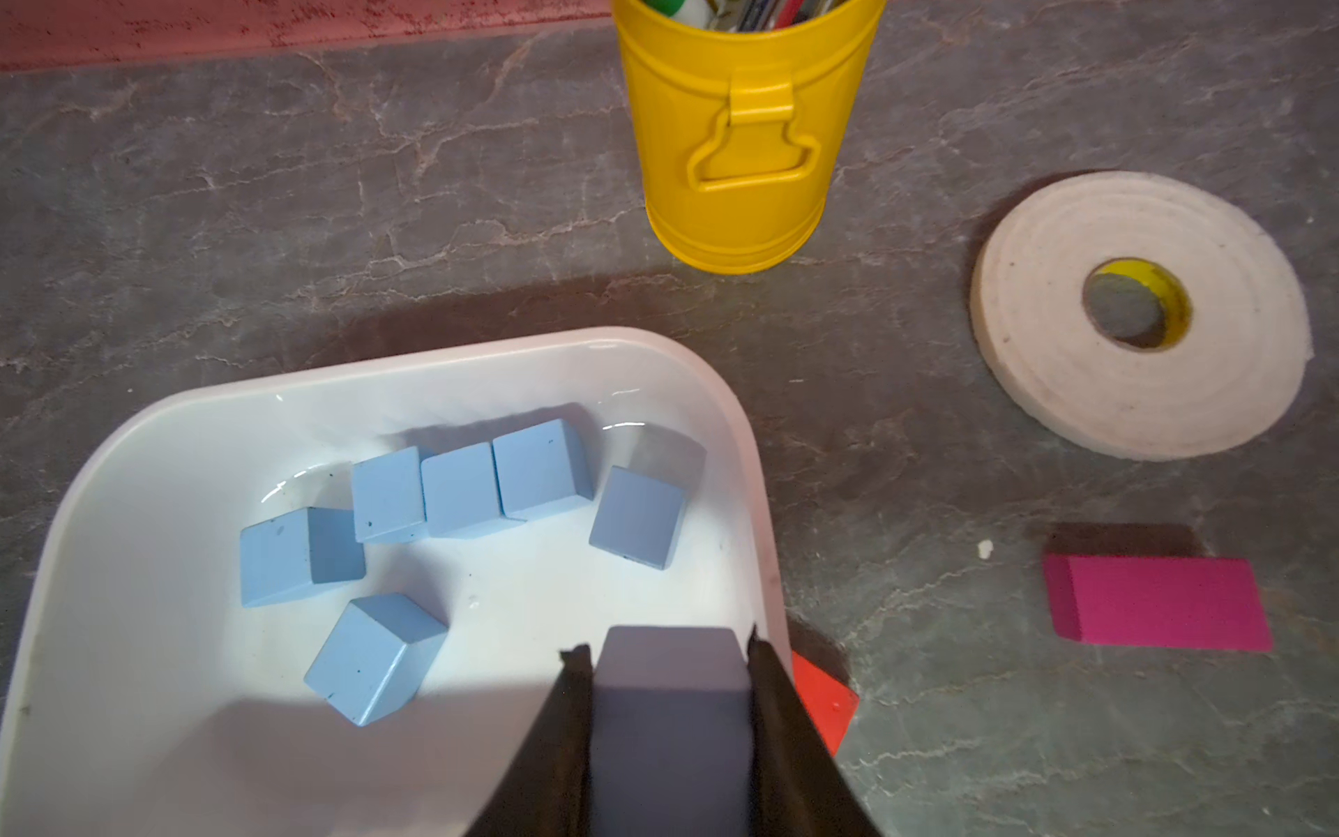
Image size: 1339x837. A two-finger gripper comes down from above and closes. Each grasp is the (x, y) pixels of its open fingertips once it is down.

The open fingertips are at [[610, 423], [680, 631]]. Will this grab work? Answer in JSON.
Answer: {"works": false, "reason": "blocked"}

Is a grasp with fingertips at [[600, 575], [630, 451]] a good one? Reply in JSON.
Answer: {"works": true}

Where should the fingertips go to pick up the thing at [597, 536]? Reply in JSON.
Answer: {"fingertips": [[622, 581], [660, 461]]}

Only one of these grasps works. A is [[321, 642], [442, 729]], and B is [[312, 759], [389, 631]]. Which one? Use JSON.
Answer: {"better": "A", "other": "finger_hits_object"}

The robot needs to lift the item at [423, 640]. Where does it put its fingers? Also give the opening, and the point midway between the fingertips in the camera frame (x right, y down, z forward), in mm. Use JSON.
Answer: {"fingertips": [[321, 628], [469, 695]], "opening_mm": 72, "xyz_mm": [-110, 96, 193]}

